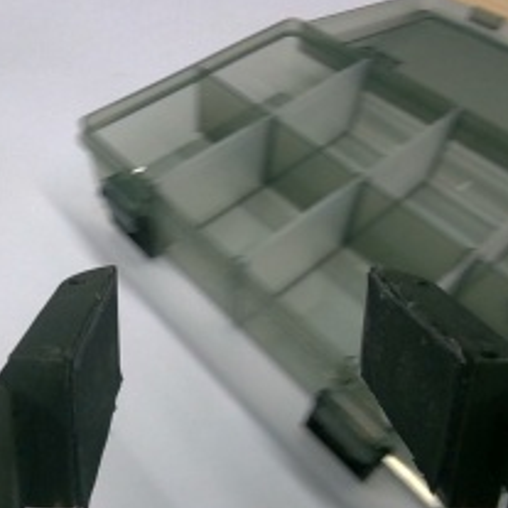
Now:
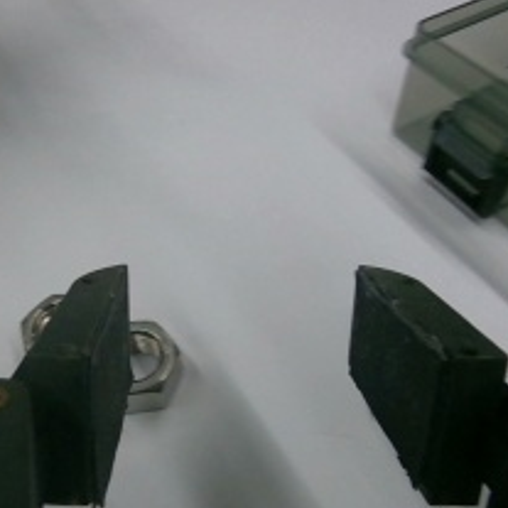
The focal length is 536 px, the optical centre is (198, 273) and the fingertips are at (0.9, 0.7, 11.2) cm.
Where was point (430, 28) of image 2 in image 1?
[95, 121]
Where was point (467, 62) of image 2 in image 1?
[113, 149]
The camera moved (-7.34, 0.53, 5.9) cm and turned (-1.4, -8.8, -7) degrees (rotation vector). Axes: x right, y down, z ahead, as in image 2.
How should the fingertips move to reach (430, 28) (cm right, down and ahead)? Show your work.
Same point in image 1: (95, 121)
Lens distortion: small
With the camera's turn undone = (95, 121) rotated by (1.4, 8.8, 7) degrees = (198, 103)
Shift in x = 198 - 430 = -232 px
Pixels from centre = 198 - 198 = 0 px
Depth = (focal length * move right - pixels from centre * move ahead) / shift = (536 * (-7.34) - 0 * 5.9) / (-232) = (-3934.24 - 0) / (-232) = -3934.24 / (-232) = 17.0 cm
Right of the camera = (x - centre x) * depth / focal length = (430 - 198) * 17.0 / 536 = 7.4 cm
Down from the camera = (y - centre y) * depth / focal length = (28 - 273) * 17.0 / 536 = -7.8 cm
From the fingertips = (right, down, depth) - fingertips = (7.4, -7.8, 17.0) - (0.9, 0.7, 11.2) = (6.5, -8.5, 5.8) cm
Is that point where the fingertips would close? no
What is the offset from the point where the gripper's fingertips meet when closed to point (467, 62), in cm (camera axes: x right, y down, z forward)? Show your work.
Same point in image 1: (113, 149)
Lens distortion: small
With the camera's turn undone = (113, 149) rotated by (1.4, 8.8, 7) degrees = (212, 132)
Shift in x = 212 - 467 = -255 px
Pixels from centre = 212 - 198 = 14 px
Depth = (focal length * move right - pixels from centre * move ahead) / shift = (536 * (-7.34) - 14 * 5.9) / (-255) = (-3934.24 - 82.6) / (-255) = -4016.84 / (-255) = 15.8 cm
Right of the camera ≈ 8.1 cm
Down from the camera ≈ -6.3 cm
From the fingertips = (right, down, depth) - fingertips = (8.1, -6.3, 15.8) - (0.9, 0.7, 11.2) = (7.2, -7.0, 4.6) cm
Is that point where the fingertips would close? no
